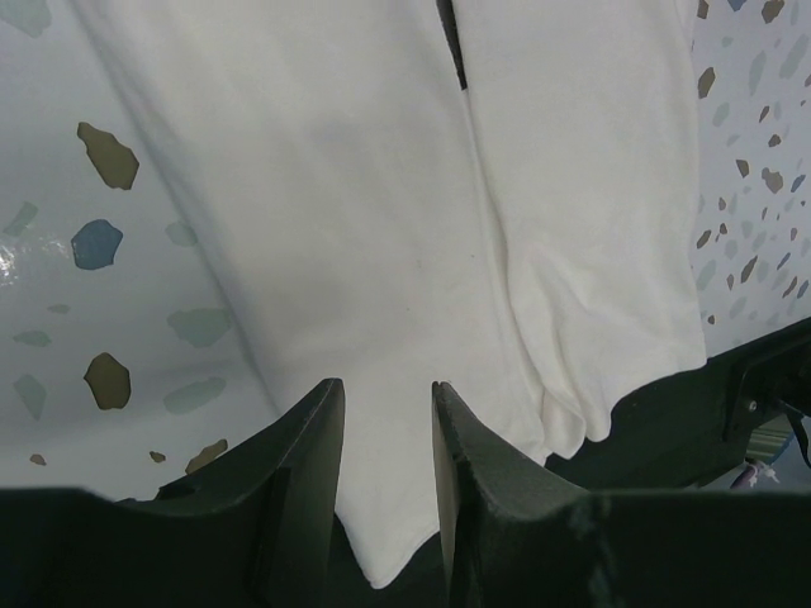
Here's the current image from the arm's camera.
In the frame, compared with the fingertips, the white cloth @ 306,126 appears higher.
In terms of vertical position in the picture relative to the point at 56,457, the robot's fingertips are further up.
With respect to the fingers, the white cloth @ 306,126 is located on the left.
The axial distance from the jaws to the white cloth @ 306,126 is 72 mm.
